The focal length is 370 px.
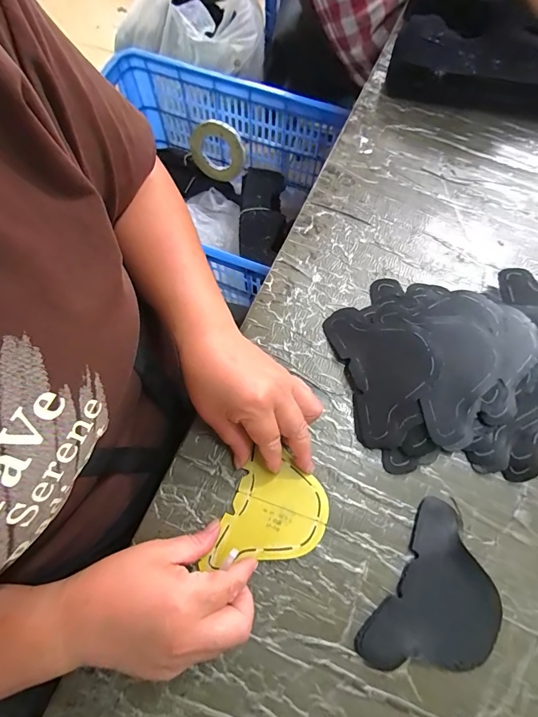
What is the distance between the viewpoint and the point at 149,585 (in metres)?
0.243

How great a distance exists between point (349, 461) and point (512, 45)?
553mm

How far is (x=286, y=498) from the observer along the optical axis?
0.322 meters

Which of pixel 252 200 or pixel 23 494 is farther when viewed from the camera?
pixel 252 200

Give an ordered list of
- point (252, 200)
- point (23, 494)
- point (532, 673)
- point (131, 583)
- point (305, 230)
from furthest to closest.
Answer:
point (252, 200) → point (305, 230) → point (532, 673) → point (131, 583) → point (23, 494)

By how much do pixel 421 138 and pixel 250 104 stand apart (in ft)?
1.508

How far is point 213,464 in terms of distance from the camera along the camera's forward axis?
1.091ft

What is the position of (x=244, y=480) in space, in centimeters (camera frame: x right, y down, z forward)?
(-2.2, 10.8, 32.7)

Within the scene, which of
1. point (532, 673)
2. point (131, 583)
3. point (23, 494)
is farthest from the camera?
point (532, 673)

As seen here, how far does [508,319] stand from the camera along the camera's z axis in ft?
1.145

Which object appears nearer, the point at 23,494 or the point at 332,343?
the point at 23,494

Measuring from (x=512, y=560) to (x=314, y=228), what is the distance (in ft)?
1.220

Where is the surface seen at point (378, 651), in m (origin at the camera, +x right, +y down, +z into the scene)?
(0.086, 0.230, 0.288)

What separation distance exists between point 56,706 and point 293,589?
0.626 feet

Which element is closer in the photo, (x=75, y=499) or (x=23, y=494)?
(x=23, y=494)

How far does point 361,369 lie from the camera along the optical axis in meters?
0.355

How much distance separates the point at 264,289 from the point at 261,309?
24 millimetres

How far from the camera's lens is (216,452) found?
33.6 centimetres

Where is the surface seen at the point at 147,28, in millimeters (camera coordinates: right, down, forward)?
(-416, -1126, 1255)

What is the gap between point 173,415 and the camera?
15.12 inches

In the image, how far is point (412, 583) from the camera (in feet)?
0.995

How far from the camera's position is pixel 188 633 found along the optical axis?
23.3cm

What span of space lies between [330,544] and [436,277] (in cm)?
29.7
